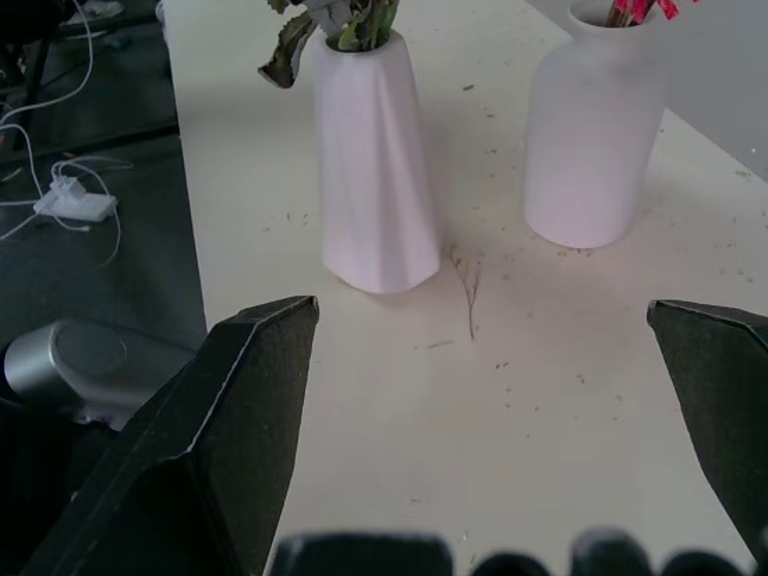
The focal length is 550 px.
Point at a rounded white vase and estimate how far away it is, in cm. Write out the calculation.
Pixel: (600, 87)
Opposite edges: (530, 108), (653, 141)
Apparent span = √((653 - 530)² + (141 - 108)²) = 127 px
Actual span ≈ 7.1 cm
Distance from the camera = focal length · actual span / apparent span = 550 · 7.1 / 127 = 30.7 cm
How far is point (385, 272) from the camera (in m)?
0.32
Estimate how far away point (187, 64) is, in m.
0.55
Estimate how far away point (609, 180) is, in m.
0.32
